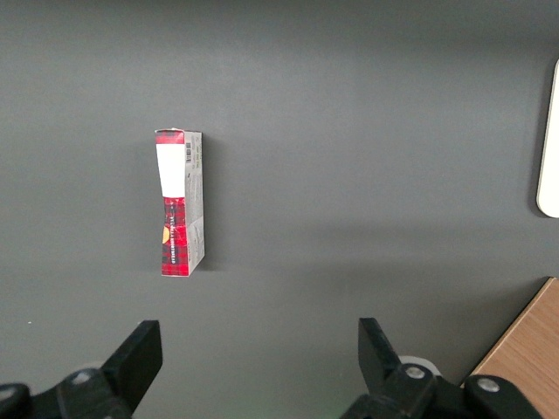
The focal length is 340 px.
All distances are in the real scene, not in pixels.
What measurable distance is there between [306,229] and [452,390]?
1.546 feet

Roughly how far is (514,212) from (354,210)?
27.1cm

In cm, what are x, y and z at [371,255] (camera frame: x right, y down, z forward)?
(15.3, 7.1, 57.9)

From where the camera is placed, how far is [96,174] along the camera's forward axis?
546mm

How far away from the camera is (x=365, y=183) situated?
1.814 feet

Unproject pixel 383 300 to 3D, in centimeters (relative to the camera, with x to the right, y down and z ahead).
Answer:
(18.0, 15.3, 59.6)

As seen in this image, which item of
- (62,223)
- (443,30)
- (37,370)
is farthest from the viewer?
(37,370)

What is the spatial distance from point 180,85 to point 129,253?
0.948 feet

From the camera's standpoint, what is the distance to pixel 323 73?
20.37 inches

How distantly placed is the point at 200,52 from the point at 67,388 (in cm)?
51.4

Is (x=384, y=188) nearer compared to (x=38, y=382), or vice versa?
(x=384, y=188)

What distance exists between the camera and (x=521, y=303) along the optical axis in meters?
0.595

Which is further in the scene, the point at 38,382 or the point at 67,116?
the point at 38,382

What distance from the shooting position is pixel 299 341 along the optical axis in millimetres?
610

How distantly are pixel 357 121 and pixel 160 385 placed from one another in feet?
1.931

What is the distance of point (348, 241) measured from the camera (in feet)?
1.879

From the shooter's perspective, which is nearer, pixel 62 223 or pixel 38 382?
pixel 62 223

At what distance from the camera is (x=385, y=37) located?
508 millimetres

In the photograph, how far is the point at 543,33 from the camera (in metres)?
0.511

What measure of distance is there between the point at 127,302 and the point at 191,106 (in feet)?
1.163

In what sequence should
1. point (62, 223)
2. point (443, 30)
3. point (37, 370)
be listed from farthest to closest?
point (37, 370) > point (62, 223) > point (443, 30)

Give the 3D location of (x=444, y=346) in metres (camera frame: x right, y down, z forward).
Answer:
(0.296, 0.241, 0.615)

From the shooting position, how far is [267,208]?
56.1 centimetres
